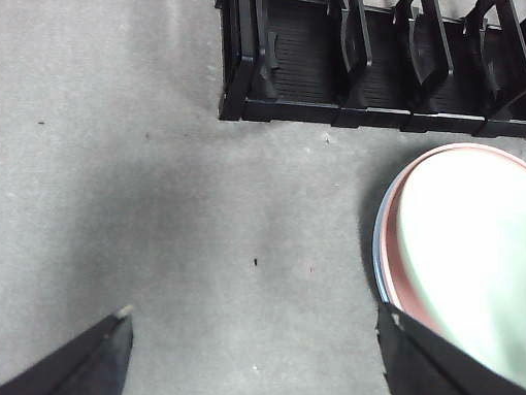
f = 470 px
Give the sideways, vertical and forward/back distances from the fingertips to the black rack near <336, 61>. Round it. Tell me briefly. The black rack near <336, 61> is 3 inches to the right, 2 inches up and 12 inches forward.
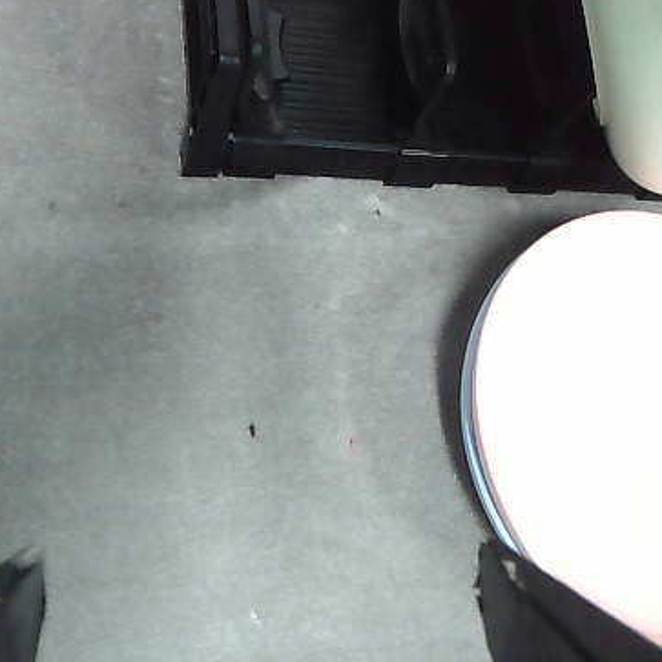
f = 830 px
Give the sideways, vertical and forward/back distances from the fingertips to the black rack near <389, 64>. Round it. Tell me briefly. The black rack near <389, 64> is 2 inches to the right, 3 inches up and 13 inches forward.
